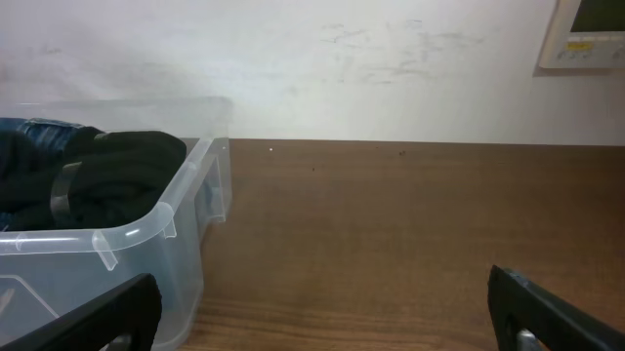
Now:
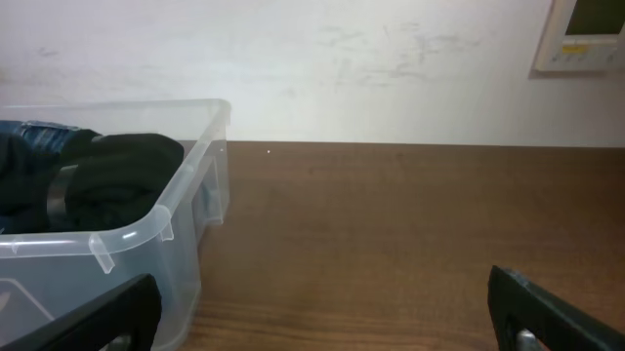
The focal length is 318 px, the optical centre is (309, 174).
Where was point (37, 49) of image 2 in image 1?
[40, 46]
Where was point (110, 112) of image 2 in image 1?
[113, 110]
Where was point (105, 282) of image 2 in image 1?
[108, 279]
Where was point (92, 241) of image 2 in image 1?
[95, 238]
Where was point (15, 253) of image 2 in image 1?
[18, 250]
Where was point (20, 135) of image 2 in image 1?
[24, 132]
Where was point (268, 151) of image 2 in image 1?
[270, 149]
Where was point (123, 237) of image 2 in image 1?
[126, 234]
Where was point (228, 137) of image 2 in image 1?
[230, 135]
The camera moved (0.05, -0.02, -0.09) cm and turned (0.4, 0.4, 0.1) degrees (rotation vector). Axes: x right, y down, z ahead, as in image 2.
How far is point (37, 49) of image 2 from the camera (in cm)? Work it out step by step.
Match in image 1: (40, 46)
Lens distortion: small
Corrected for the turn = (40, 46) rotated by (-0.4, -0.4, -0.1) degrees = (37, 48)
Parallax in y = 48 - 49 = -1 px, too small to triangulate
Estimated depth ≈ 58.6 cm
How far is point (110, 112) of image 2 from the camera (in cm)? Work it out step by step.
Match in image 1: (113, 110)
Lens distortion: small
Corrected for the turn = (113, 110) rotated by (-0.4, -0.4, -0.1) degrees = (110, 112)
Parallax in x = 110 - 110 = 0 px, too small to triangulate
Estimated depth ≈ 40.1 cm
